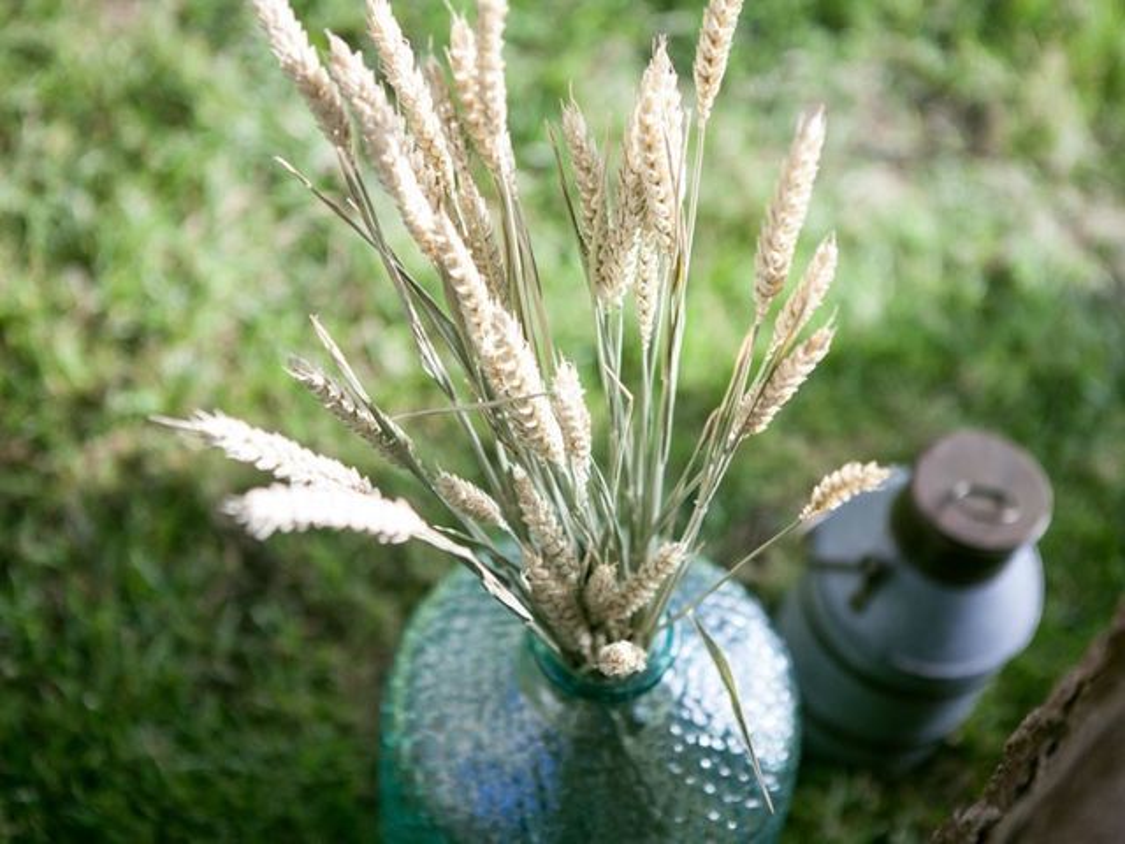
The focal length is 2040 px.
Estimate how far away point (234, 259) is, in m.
1.632
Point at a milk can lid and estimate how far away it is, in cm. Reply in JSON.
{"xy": [981, 493], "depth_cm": 127.2}
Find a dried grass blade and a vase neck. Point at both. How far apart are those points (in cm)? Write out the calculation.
Dried grass blade: pixel (735, 704), depth ≈ 90.9 cm
Vase neck: pixel (607, 684), depth ≈ 99.8 cm
Gap in the image plane ≈ 5.5 cm
Depth gap = 99.8 − 90.9 = 8.9 cm
Straight-line distance = √(gap in the image plane² + depth gap²) = √(5.5² + 8.9²) = 10.5 cm
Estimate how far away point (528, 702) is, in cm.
106.8
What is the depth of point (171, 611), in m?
1.498
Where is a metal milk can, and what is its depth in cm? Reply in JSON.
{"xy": [918, 600], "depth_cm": 130.4}
